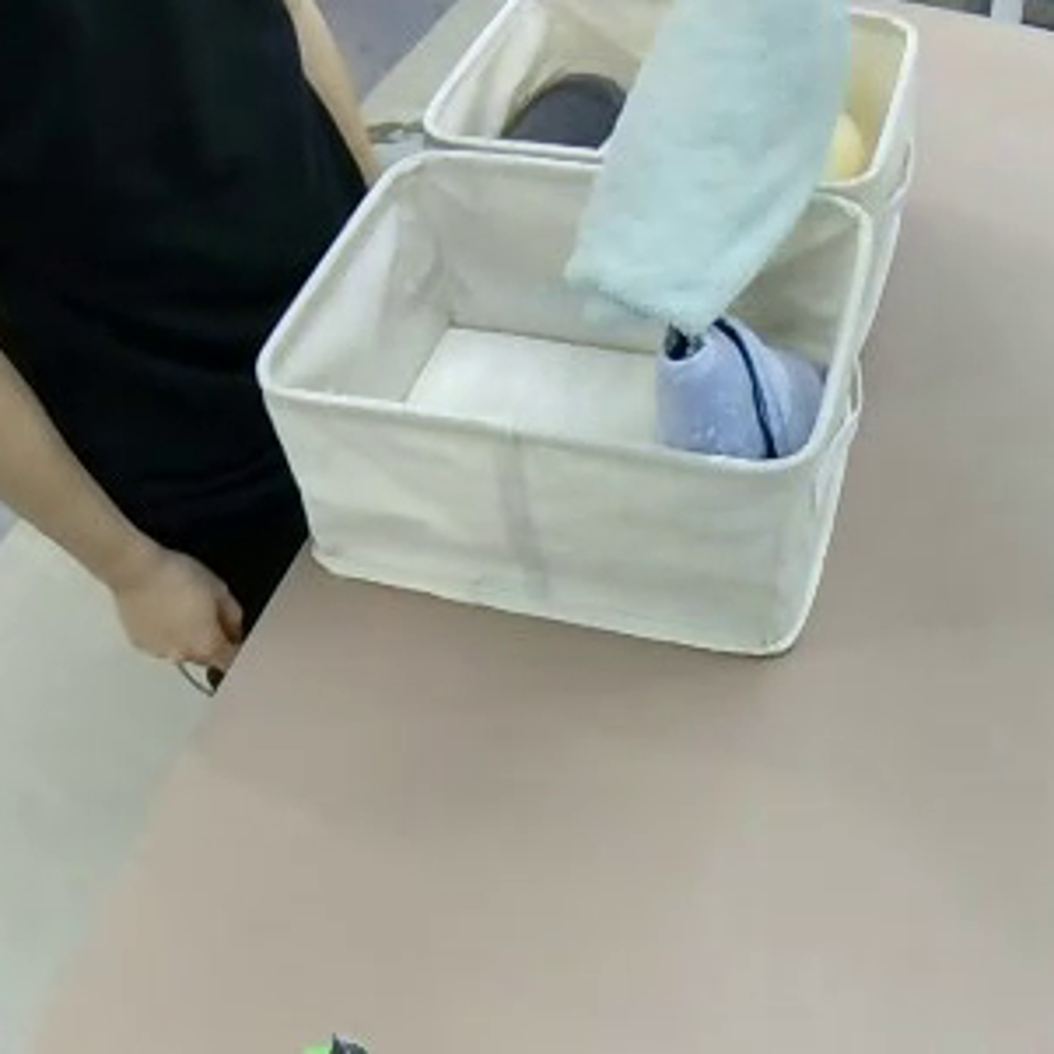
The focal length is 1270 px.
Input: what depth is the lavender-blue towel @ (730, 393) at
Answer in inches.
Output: 21.6 in.
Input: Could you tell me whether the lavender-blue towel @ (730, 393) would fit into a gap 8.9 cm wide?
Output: yes
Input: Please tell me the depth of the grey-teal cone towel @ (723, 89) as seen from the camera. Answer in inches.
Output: Its depth is about 18.5 in.
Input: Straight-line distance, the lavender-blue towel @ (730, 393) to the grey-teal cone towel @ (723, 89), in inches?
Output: Roughly 5.3 in in a straight line.
